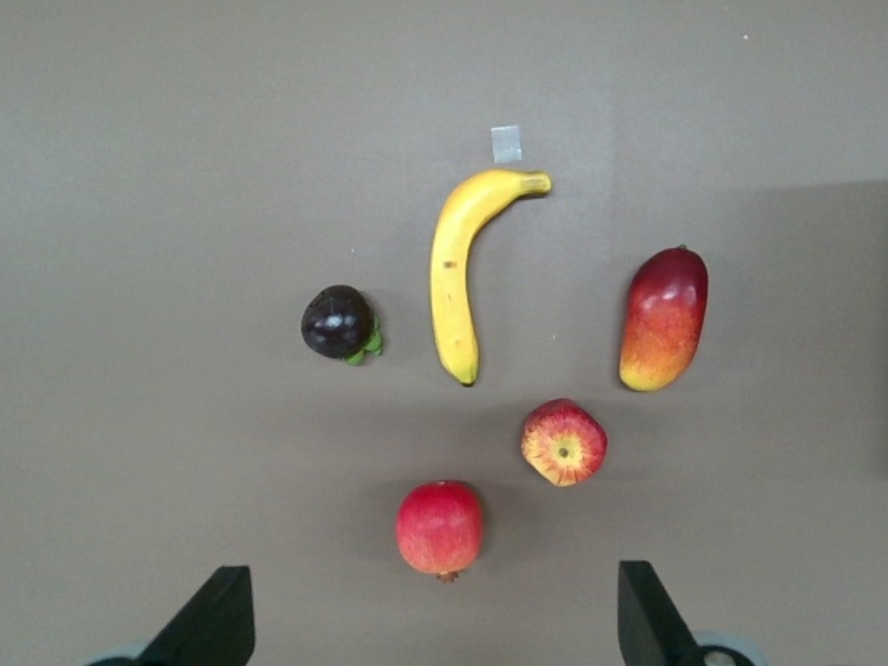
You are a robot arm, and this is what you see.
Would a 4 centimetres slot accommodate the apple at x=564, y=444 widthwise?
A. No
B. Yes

A

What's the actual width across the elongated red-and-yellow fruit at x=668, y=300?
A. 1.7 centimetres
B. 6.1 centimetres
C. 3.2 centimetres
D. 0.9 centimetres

B

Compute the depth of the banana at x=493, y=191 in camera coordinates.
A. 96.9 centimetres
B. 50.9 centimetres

B

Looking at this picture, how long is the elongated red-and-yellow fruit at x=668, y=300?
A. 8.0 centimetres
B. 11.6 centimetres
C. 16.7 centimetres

B

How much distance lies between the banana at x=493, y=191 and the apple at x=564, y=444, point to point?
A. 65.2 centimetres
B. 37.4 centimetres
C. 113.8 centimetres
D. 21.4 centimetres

D

